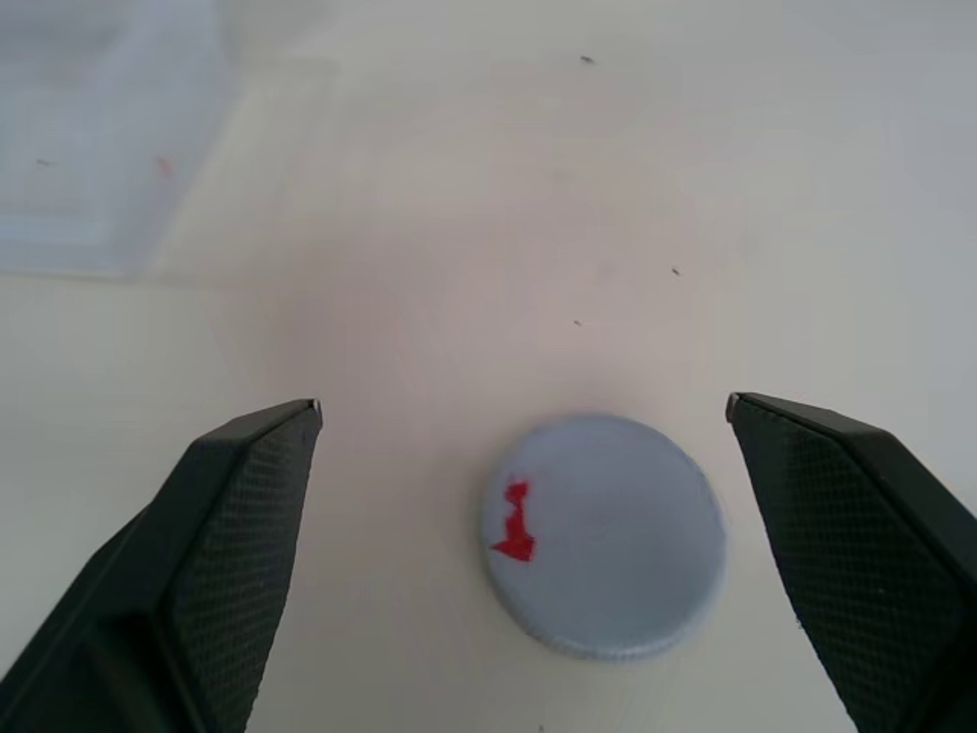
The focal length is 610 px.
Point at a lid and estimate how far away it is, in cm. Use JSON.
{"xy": [605, 533], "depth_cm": 12.3}
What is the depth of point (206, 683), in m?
0.061
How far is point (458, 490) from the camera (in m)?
0.134
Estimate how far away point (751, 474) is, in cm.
9.6
